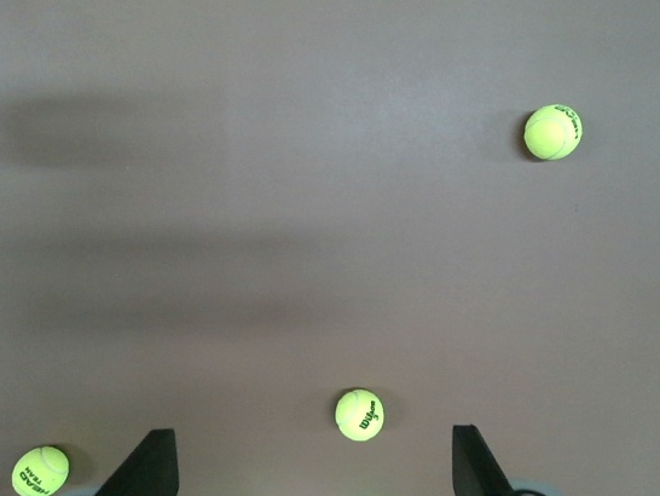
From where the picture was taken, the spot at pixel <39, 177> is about 628 mm away.
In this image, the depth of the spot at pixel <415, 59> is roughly 597 mm.
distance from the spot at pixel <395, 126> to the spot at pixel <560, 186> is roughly 239 mm
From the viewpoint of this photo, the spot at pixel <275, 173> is 625 mm away.
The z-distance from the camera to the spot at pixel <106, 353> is 673 mm.
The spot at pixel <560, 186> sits 624 mm from the camera.
